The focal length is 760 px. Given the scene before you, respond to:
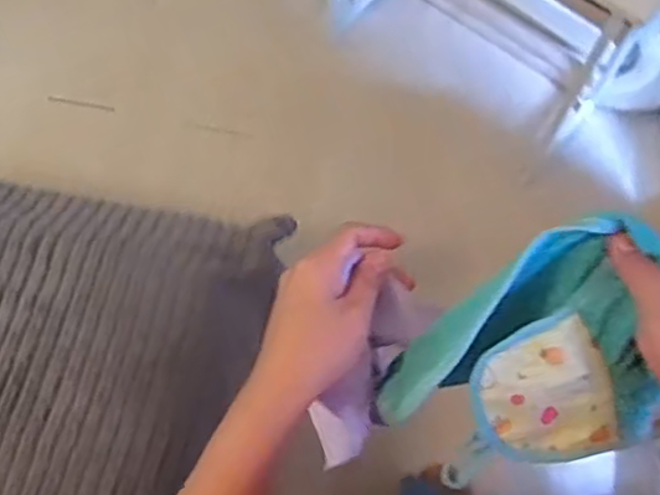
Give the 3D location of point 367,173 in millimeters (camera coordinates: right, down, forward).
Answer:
(69, -146, 1471)

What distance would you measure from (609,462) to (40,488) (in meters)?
0.886

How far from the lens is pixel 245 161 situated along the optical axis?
1535 mm

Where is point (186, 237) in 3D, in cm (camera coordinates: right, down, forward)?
(-15.6, -1.2, 80.7)

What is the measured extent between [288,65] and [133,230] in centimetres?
82.8

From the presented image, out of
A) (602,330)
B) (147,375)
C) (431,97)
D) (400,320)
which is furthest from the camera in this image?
(431,97)

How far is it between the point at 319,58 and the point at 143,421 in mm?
962

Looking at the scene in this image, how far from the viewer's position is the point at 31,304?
2.507ft

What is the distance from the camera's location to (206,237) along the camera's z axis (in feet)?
2.661

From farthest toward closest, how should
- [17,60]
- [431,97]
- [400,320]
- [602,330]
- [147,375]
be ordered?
1. [17,60]
2. [431,97]
3. [147,375]
4. [400,320]
5. [602,330]

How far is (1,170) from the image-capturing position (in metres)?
1.455

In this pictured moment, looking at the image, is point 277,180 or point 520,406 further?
point 277,180

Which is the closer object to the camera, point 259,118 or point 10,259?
point 10,259

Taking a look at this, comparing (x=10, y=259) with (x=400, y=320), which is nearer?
(x=400, y=320)

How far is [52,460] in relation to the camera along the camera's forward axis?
717mm

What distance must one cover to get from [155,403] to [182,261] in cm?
14.7

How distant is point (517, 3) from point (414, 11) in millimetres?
262

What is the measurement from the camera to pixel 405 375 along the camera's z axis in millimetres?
488

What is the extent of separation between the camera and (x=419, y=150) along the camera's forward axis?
142.4cm

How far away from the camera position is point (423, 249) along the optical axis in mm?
1452

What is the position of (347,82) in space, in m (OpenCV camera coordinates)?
(0.032, -0.327, 1.487)

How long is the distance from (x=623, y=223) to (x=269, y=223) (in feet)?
1.747

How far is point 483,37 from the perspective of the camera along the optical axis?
1522 millimetres
